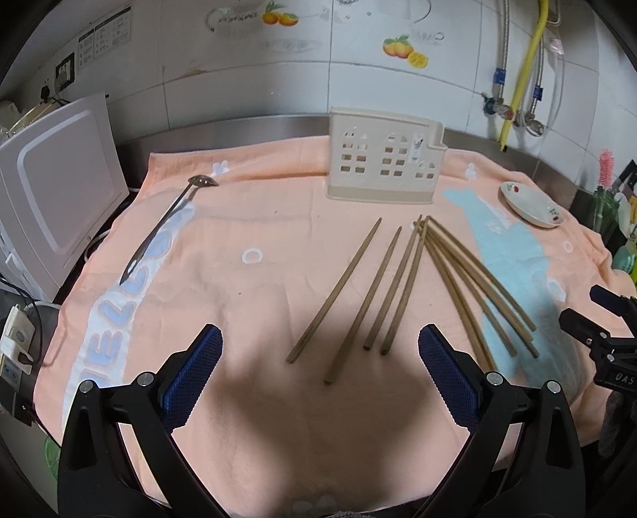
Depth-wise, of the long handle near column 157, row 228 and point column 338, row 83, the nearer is the long handle near column 157, row 228.
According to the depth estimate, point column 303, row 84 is 37.9 cm from the camera.
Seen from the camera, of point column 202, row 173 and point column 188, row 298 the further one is point column 202, row 173.
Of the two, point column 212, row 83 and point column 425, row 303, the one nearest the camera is point column 425, row 303.
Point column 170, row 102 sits 35.3 cm from the camera.
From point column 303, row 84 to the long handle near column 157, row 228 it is 36.1 cm.
